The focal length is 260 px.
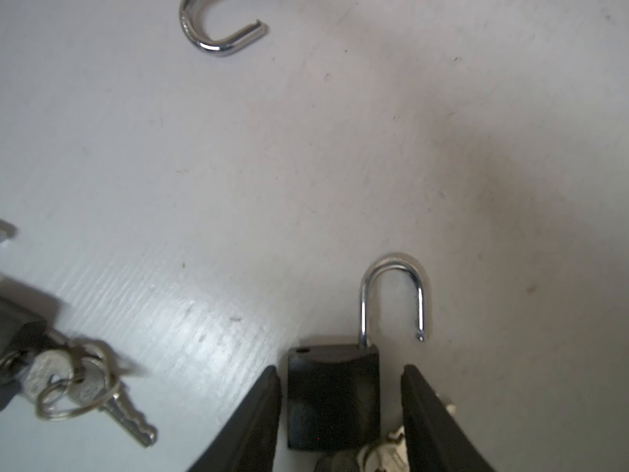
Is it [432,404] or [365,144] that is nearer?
[432,404]

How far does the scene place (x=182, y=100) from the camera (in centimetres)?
11.1

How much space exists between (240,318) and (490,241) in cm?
10.0

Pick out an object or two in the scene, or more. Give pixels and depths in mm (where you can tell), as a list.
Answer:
- black padlock [332,396]: 89 mm
- shackle [394,262]: 100 mm
- white table [486,163]: 100 mm
- key ring [381,453]

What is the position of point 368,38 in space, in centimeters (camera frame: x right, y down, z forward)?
(2.3, -7.7, 10.7)

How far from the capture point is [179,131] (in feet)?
0.360

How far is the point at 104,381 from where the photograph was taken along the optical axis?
10.3 cm

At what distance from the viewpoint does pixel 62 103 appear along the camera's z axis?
0.114 m

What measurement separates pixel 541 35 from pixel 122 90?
0.175 m

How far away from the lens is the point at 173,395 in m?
0.104

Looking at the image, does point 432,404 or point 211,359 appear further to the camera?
point 211,359

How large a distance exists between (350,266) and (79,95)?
0.124 m

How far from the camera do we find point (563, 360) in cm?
9.3

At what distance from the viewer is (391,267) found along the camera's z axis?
10.0cm

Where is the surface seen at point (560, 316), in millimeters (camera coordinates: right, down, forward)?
(95, 29, 94)

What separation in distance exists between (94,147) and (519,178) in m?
0.168

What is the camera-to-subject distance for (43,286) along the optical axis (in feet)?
0.363
